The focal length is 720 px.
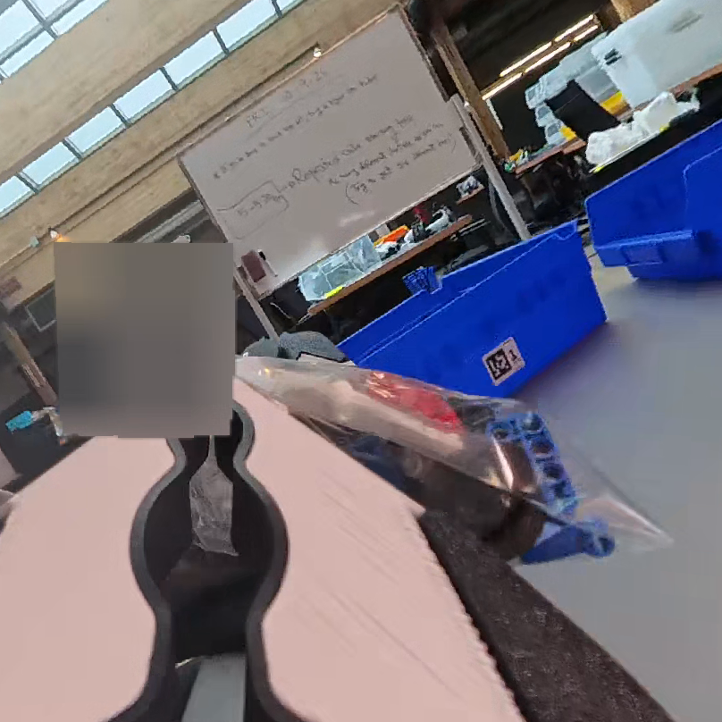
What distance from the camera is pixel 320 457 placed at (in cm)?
10.6

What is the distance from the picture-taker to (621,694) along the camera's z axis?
0.075 metres

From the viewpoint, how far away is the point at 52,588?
2.96 inches

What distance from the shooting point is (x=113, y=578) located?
0.257 ft

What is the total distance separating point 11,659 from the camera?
0.215 feet

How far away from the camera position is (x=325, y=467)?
0.104 m

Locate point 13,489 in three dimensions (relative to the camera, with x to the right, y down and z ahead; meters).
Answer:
(-0.451, 0.167, 0.844)

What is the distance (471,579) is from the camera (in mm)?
87

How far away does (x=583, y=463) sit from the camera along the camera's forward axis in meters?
0.226

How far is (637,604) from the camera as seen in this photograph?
31.5cm
